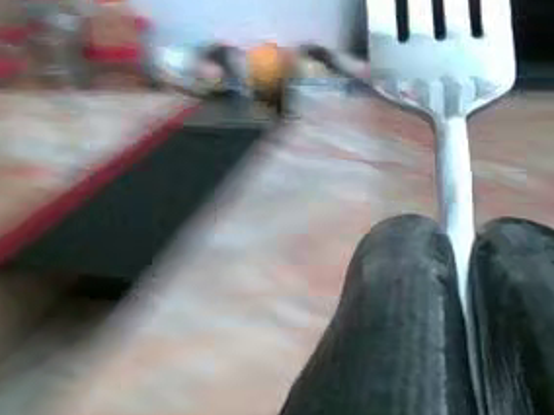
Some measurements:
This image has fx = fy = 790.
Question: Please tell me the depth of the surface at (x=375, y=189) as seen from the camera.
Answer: Maybe 60.4cm.

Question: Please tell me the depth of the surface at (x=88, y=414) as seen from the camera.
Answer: Maybe 32.1cm.

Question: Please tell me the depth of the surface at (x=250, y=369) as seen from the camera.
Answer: Maybe 34.9cm.

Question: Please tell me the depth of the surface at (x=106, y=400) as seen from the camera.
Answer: Maybe 33.0cm.

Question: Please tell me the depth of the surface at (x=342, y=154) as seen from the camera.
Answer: Maybe 71.0cm.

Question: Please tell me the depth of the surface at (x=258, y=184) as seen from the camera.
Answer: Maybe 63.2cm.

